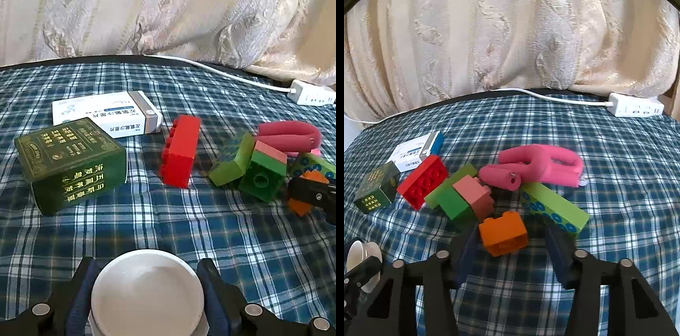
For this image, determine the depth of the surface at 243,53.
around 417 millimeters

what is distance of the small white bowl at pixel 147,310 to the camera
around 87 millimeters

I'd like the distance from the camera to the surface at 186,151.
around 175 millimeters

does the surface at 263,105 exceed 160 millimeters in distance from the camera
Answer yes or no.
yes

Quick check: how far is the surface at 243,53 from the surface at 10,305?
around 497 millimeters

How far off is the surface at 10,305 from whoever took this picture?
around 96 millimeters

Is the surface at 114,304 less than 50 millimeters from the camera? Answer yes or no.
no

